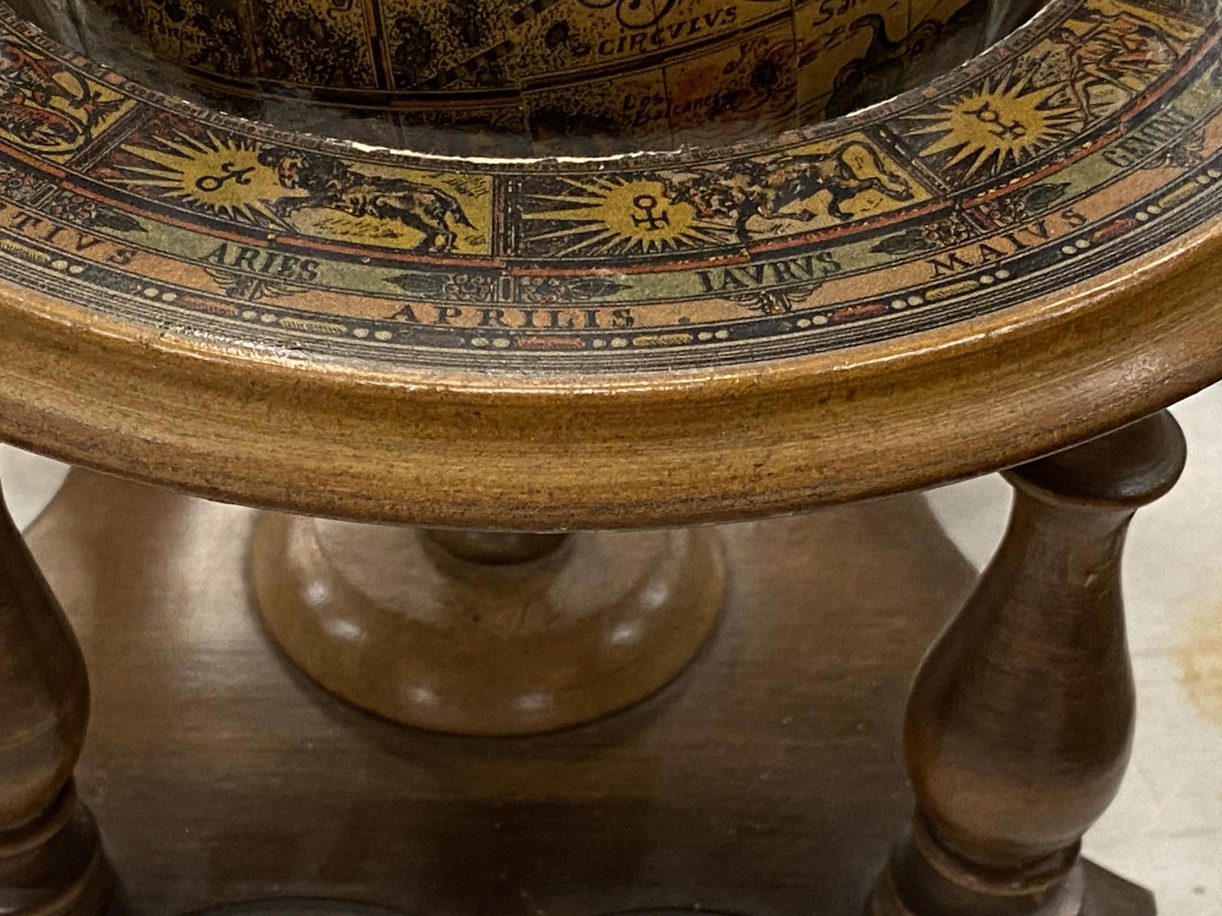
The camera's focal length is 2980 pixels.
Query: what length is the wooden globe stand near (487, 617)
Report lengths in inches.
Result: 2.7in
Query: Estimate the camera's range to the wooden base plinth near (485, 816). Report lengths in inches.
Result: 17.2in
